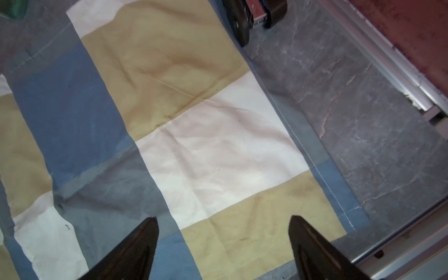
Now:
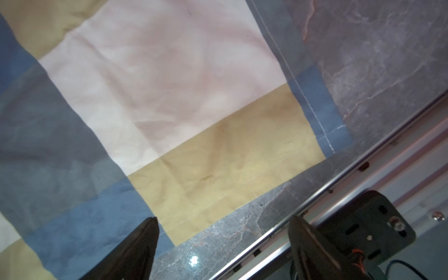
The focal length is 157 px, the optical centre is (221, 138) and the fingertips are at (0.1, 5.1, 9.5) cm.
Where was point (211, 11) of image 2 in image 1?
[254, 119]
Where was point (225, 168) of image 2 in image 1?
[259, 233]
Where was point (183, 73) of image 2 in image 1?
[231, 157]
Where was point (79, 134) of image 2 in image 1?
[151, 194]
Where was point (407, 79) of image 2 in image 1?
[405, 187]
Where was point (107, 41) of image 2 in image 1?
[182, 133]
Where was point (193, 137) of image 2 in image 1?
[235, 204]
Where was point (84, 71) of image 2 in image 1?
[164, 150]
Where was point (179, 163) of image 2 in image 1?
[222, 224]
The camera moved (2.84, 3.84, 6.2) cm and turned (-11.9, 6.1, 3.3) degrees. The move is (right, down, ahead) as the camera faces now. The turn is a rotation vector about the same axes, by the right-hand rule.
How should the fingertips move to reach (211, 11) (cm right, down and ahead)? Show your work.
Same point in image 1: (254, 119)
Lens distortion: small, but non-square pixels can throw off triangulation
Estimated depth ≈ 14.1 cm
Right of the camera ≈ -0.8 cm
Down from the camera ≈ -10.6 cm
From the fingertips = (right, down, depth) - fingertips = (-0.8, -10.6, 14.1) - (0.1, 5.1, 9.5) = (-0.9, -15.7, 4.6) cm
Between the fingers? no
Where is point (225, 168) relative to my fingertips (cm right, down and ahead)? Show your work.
Same point in image 1: (259, 233)
Lens distortion: small, but non-square pixels can throw off triangulation
Estimated depth ≈ 17.1 cm
Right of the camera ≈ 0.4 cm
Down from the camera ≈ 3.1 cm
From the fingertips = (right, down, depth) - fingertips = (0.4, 3.1, 17.1) - (0.1, 5.1, 9.5) = (0.3, -2.0, 7.6) cm
Between the fingers? no
